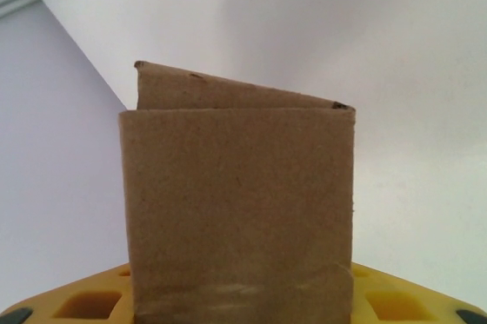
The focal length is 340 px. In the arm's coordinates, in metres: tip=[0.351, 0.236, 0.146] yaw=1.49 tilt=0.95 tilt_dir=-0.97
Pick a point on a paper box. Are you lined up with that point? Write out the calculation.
Paper box: at (237, 199)
Where the gripper would land, going straight down: (468, 57)
Offset right in the image ≈ -0.003 m
Offset up in the image ≈ 0.043 m, ignoring height (the point only appears below the landing spot because of the viewpoint)
Image right, in the arm's axes = (cos(yaw), sin(yaw)) = (cos(1.49), sin(1.49)) = (0.081, 0.997)
Image up, in the arm's axes = (-sin(yaw), cos(yaw)) = (-0.997, 0.081)
Move = offset right × image right + offset up × image up = -0.003 × (0.081, 0.997) + 0.043 × (-0.997, 0.081) = (-0.043, 0.000) m
Goal = tip + move = (0.351, 0.236) + (-0.043, 0.000) = (0.308, 0.236) m
Distance to move = √((-0.043)² + 0.000²) = 0.043 m
Lined up (within 0.02 m)? 0.043 ≥ 0.02, so no
